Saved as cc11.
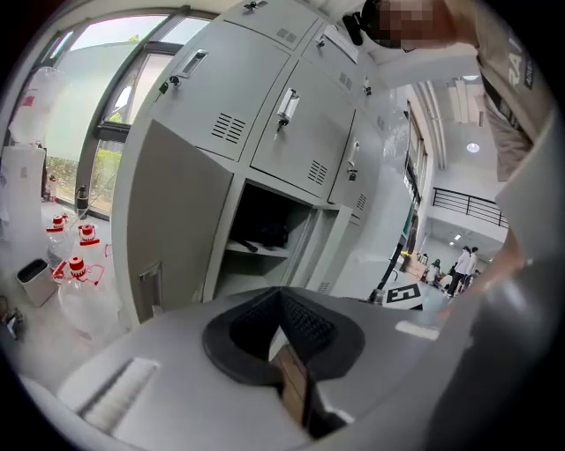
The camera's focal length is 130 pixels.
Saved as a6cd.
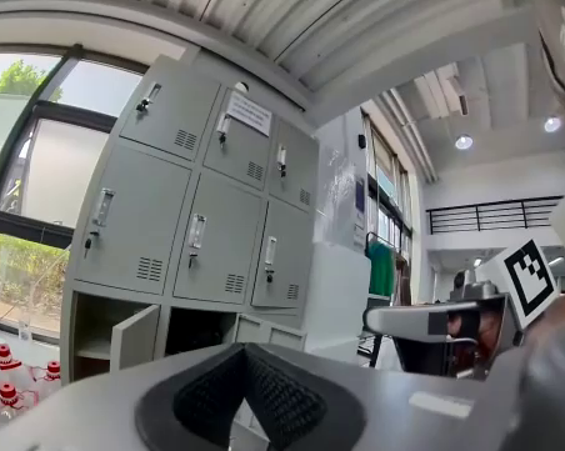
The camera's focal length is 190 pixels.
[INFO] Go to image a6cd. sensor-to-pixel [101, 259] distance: 36.4 centimeters.
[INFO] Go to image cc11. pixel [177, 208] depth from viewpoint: 14.3 centimeters.
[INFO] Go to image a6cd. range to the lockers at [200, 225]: 57.7 centimeters.
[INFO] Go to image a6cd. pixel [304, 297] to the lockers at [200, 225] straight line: 57.7 centimeters.
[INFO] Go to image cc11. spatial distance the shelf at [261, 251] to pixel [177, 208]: 35.7 centimeters.
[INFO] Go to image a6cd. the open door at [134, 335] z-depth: 26.7 centimeters.
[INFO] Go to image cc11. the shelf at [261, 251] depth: 47.3 centimeters.
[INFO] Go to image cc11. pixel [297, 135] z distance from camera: 34.6 centimeters.
